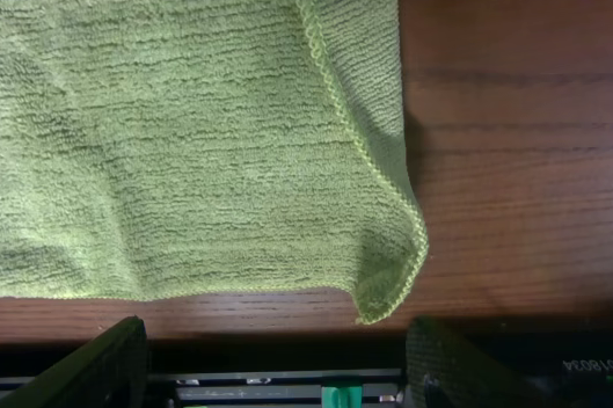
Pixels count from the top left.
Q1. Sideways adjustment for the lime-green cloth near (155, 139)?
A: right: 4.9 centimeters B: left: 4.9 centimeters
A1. B

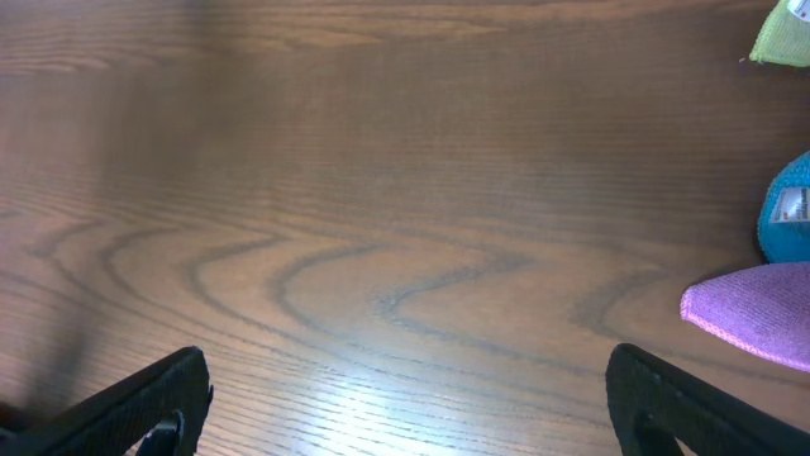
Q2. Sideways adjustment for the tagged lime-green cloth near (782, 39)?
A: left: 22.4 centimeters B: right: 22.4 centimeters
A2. B

